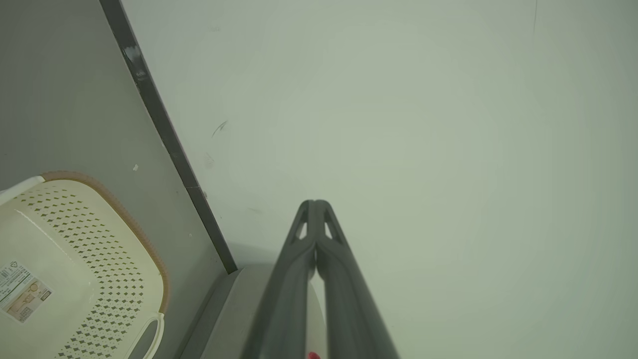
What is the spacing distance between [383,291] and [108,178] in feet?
2.646

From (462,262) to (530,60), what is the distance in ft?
1.736

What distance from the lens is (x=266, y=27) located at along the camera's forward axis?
0.481m

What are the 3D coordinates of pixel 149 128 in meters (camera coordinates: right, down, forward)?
(-0.423, -0.112, 0.595)

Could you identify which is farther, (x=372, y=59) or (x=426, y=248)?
(x=426, y=248)

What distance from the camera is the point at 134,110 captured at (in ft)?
1.816

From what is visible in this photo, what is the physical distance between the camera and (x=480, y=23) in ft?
1.392

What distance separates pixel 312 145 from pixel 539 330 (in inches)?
39.14

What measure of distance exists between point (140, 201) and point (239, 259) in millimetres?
386

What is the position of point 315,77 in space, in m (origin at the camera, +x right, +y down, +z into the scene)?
(-0.009, -0.202, 0.515)

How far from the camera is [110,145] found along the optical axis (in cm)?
48.8

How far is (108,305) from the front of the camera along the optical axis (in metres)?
0.403

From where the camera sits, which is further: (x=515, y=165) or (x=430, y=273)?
(x=430, y=273)

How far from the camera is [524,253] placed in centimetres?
63.9

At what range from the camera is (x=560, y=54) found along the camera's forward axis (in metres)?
0.421

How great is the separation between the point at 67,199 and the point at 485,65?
2.382 ft

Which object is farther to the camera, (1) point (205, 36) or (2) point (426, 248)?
(2) point (426, 248)

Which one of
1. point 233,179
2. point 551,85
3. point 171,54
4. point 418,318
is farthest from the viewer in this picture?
point 418,318

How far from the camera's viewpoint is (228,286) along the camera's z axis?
704 millimetres

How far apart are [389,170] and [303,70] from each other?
301 millimetres

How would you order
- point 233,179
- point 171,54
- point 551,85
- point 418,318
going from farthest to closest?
point 418,318, point 233,179, point 171,54, point 551,85

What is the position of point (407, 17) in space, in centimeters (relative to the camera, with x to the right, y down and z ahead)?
(16.2, -28.8, 44.0)

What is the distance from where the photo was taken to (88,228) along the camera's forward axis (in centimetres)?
36.5
